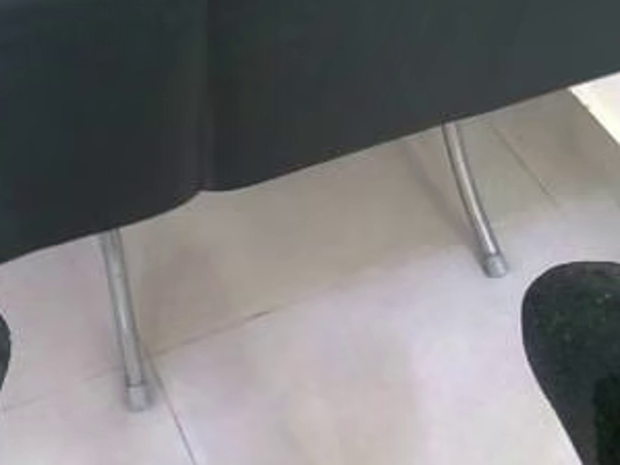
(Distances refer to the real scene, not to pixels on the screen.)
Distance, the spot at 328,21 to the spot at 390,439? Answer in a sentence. The vector from the spot at 328,21 to the spot at 390,439 has a length of 71.3 centimetres.
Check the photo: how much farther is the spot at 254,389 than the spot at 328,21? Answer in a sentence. Behind the spot at 328,21, at a greater camera distance, sits the spot at 254,389, by 65.7 centimetres.
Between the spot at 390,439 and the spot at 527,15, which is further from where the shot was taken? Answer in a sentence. Of the pair the spot at 527,15 and the spot at 390,439, the one farther out is the spot at 390,439.
